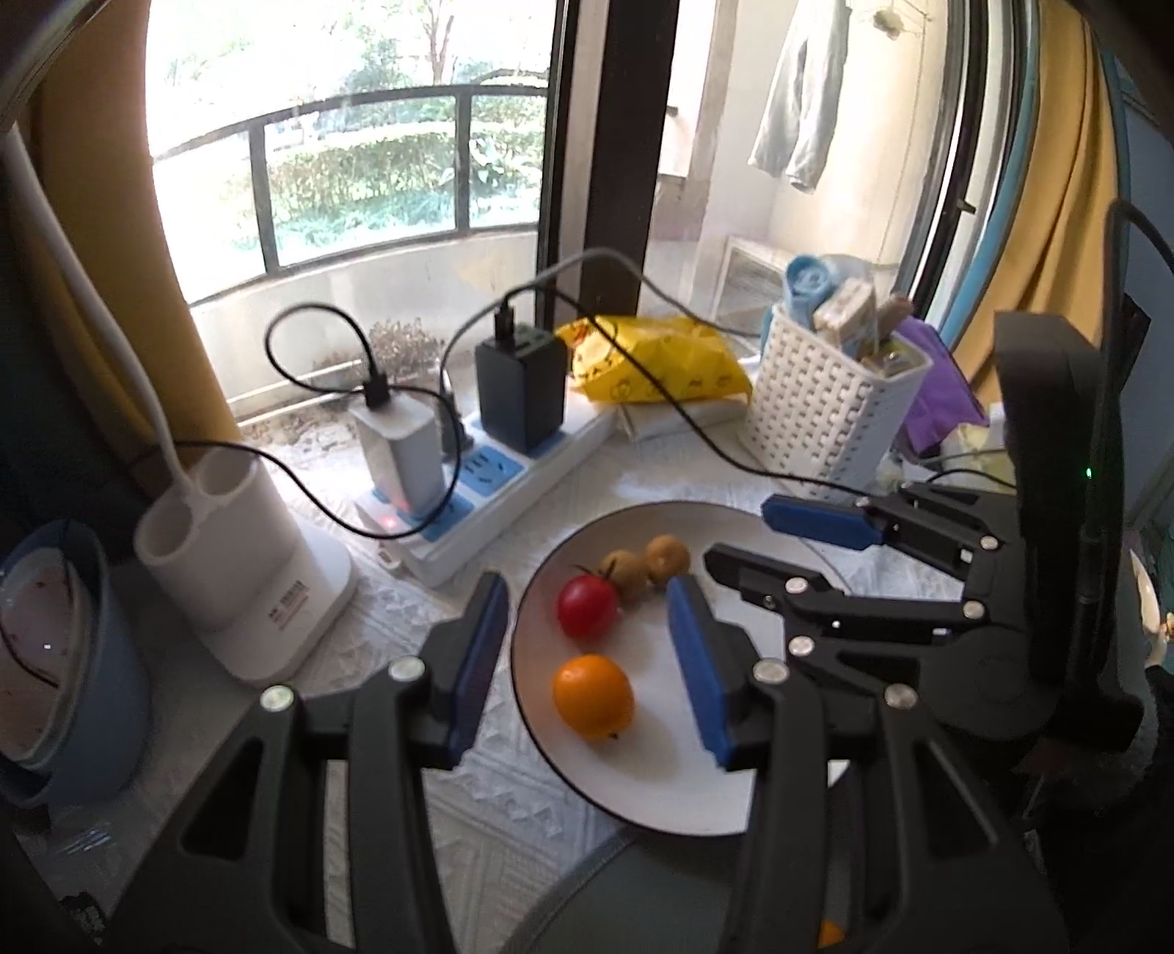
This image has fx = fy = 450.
[request] Determine the physical width of the red fruit. Don't use digits.
[reply] three centimetres
[request] Can you tell how far the white holder seen at column 258, row 581 is from the camera? Don't use digits.
[reply] nineteen centimetres
[request] need distance the white holder seen at column 258, row 581 to the red fruit seen at column 588, row 601
Don't use digits.
[reply] eighteen centimetres
[request] If I'm looking through this camera, how far away is the red fruit? Don't use digits.
[reply] twenty centimetres
